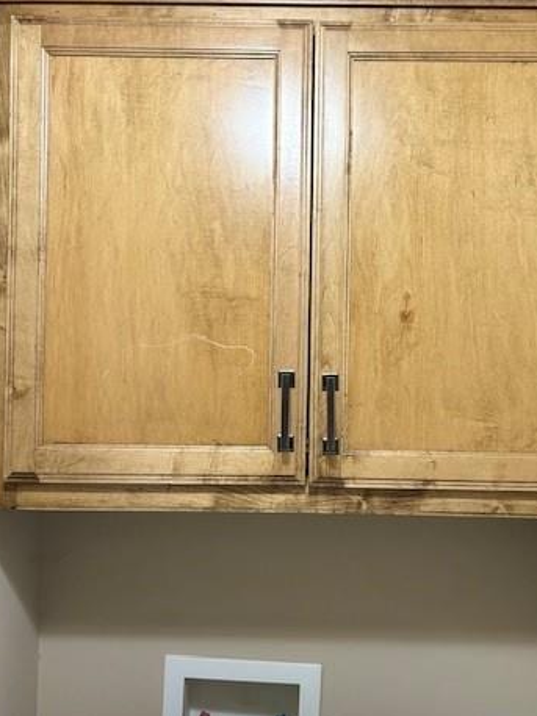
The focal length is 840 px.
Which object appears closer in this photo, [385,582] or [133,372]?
[133,372]

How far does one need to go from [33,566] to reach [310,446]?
2.21 feet

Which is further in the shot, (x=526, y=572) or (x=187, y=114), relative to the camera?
(x=526, y=572)

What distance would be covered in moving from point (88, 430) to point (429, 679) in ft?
2.73

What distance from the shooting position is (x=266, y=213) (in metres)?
1.30

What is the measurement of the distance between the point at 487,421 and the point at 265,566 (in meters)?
0.59

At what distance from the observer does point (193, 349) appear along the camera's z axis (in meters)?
1.30

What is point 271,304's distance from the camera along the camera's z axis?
1290mm

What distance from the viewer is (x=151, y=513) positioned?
65.4 inches

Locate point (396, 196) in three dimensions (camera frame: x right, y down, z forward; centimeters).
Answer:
(20, -25, 128)

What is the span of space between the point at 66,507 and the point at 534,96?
949 mm

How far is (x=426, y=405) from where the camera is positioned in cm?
127

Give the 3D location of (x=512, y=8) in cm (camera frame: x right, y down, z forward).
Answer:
(37, -53, 130)

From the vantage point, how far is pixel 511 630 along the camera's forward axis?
5.21 ft

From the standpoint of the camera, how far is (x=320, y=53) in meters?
1.30

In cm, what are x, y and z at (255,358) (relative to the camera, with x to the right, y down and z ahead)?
(-2, 0, 129)

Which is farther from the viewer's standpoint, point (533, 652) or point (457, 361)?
point (533, 652)

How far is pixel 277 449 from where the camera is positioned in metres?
1.27

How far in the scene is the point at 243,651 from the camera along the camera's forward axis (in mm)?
1612

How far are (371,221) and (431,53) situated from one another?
270 mm

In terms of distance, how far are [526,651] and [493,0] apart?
1158 millimetres
